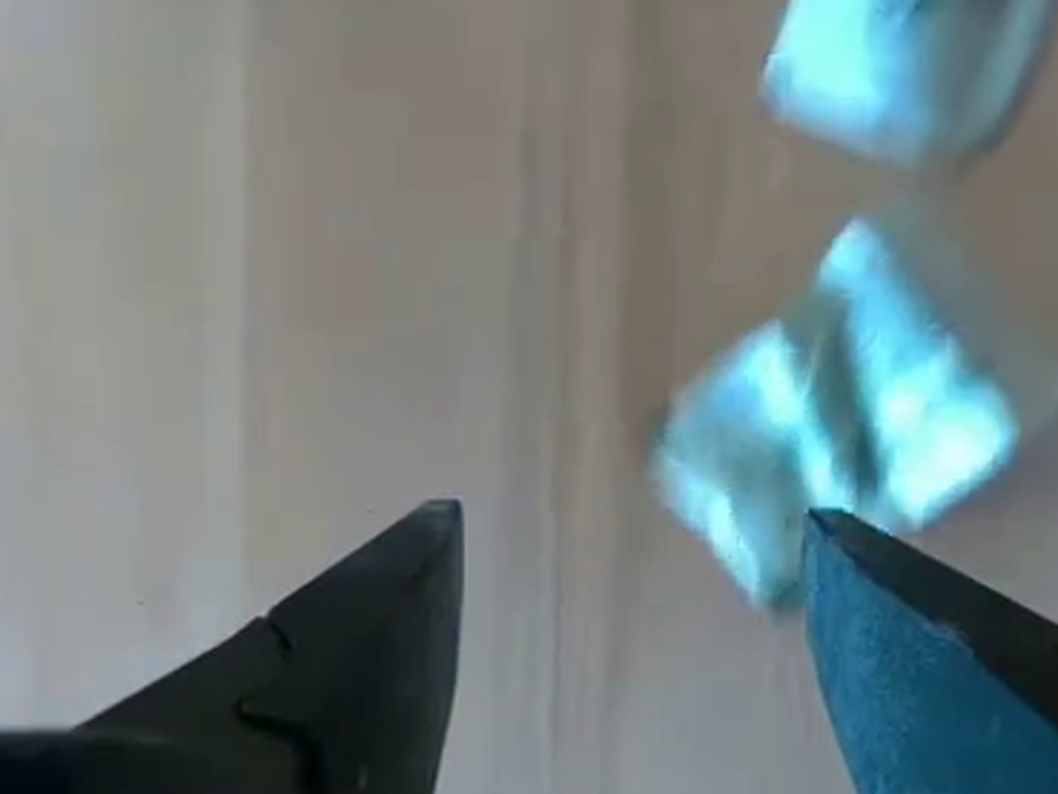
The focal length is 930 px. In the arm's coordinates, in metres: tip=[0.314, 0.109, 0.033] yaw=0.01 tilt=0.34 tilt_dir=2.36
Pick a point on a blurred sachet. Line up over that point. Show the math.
Blurred sachet: pixel (858, 417)
Spot straight below the gripper: (684, 495)
Error right in the picture ≈ 0.025 m
Error up in the picture ≈ 0.013 m
Picture right, in the arm's axes = (cos(yaw), sin(yaw)) = (cos(0.01), sin(0.01)) = (1.000, 0.010)
Picture up, in the arm's axes = (-sin(yaw), cos(yaw)) = (-0.010, 1.000)
Move = error right × picture right + error up × picture up = 0.025 × (1.000, 0.010) + 0.013 × (-0.010, 1.000) = (0.025, 0.013) m
New position = tip + move = (0.314, 0.109) + (0.025, 0.013) = (0.339, 0.122) m
Length of the move = √(0.025² + 0.013²) = 0.028 m
Lined up before the move (within 0.02 m)? 0.028 ≥ 0.02, so no
